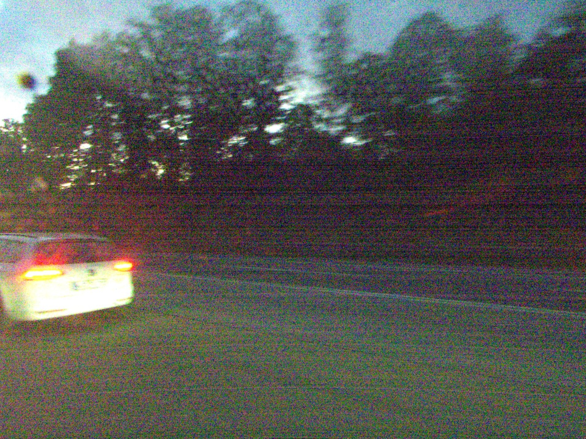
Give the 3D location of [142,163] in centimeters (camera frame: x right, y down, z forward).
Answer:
(-2056, -737, 4961)

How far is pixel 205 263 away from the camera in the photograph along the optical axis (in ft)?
55.1

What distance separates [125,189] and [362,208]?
4362 cm

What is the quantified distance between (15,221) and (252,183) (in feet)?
119

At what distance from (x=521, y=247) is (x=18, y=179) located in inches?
3517

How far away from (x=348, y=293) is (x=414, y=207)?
1732 cm

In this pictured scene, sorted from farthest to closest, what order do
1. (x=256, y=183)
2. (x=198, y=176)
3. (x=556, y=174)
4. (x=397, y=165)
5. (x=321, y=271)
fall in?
1. (x=198, y=176)
2. (x=256, y=183)
3. (x=397, y=165)
4. (x=556, y=174)
5. (x=321, y=271)

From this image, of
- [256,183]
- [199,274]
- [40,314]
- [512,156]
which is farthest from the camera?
[256,183]

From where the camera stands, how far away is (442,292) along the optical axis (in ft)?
29.0

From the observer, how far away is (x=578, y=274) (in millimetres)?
13048

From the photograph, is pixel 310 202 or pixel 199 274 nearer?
pixel 199 274

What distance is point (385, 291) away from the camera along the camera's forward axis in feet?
29.5

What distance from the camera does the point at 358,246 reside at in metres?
20.4

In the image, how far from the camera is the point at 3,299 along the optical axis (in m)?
5.21

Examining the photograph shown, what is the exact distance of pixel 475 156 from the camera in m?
28.7

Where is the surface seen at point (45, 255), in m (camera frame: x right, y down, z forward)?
(-3.39, 0.47, 4.99)

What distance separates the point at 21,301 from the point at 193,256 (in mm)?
17271

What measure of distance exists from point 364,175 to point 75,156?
41679 millimetres

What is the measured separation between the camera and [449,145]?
29.8 m

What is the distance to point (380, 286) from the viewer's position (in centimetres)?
978

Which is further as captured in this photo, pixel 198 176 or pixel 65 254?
pixel 198 176

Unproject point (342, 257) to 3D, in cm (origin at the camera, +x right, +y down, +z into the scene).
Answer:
(276, 205, 1987)

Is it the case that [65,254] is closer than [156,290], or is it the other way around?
[65,254]
